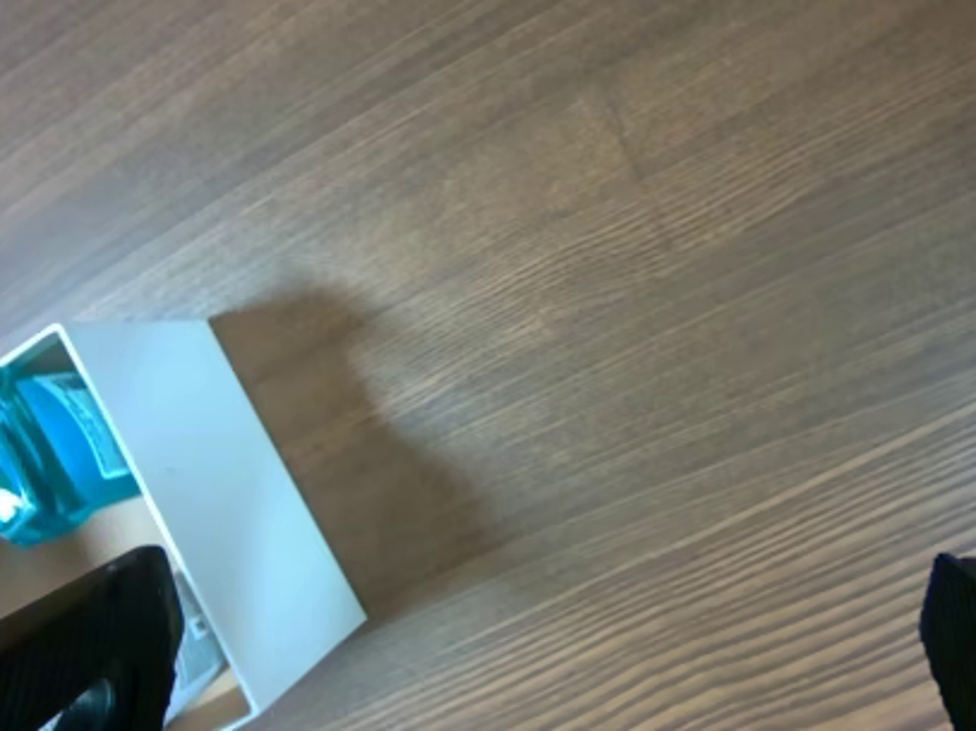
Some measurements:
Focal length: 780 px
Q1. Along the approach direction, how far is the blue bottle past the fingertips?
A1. 17.7 centimetres

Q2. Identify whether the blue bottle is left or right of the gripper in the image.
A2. Left

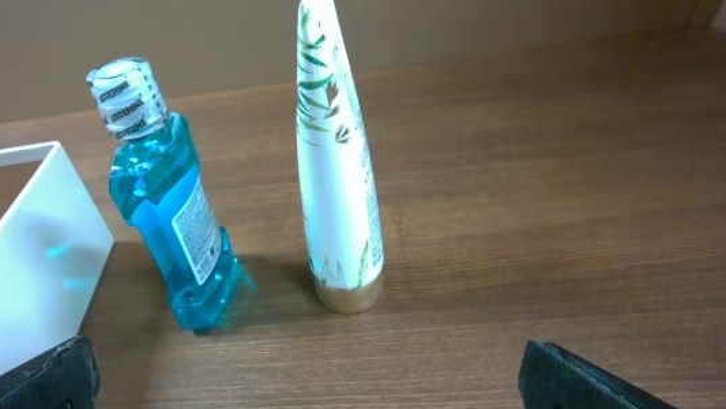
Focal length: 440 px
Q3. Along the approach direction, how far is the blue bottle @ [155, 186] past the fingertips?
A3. 14.4 centimetres

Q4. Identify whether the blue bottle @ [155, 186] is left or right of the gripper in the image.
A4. Left

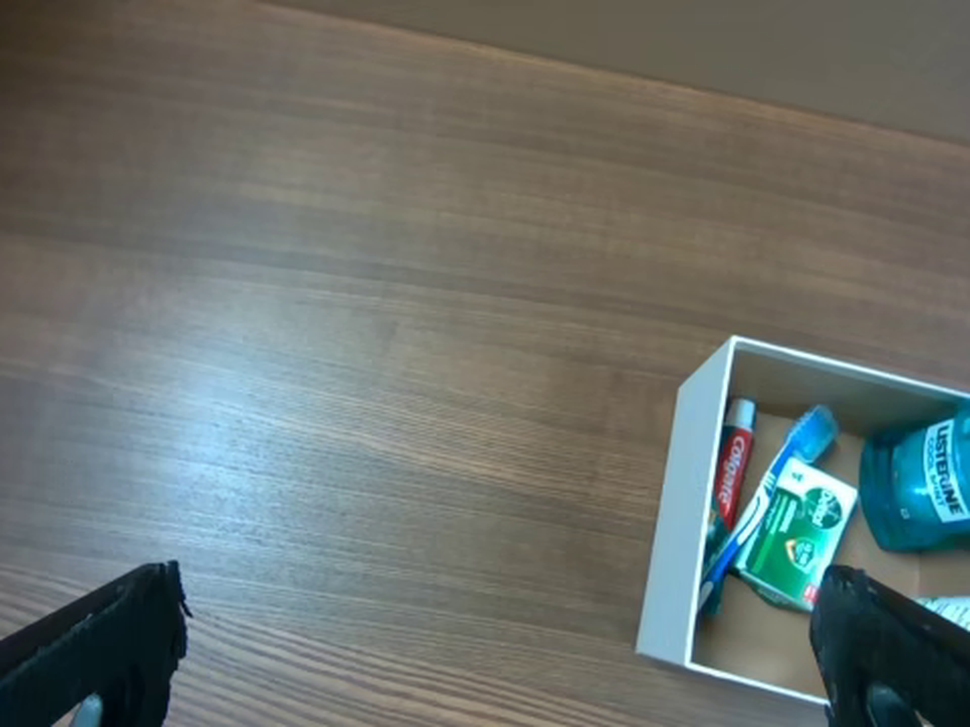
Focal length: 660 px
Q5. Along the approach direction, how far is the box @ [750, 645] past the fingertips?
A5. 23.0 centimetres

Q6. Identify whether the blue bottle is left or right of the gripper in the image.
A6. Right

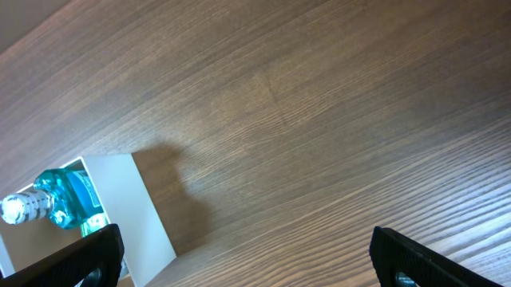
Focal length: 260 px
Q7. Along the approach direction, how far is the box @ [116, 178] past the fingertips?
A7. 23.4 centimetres

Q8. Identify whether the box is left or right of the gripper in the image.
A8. Left

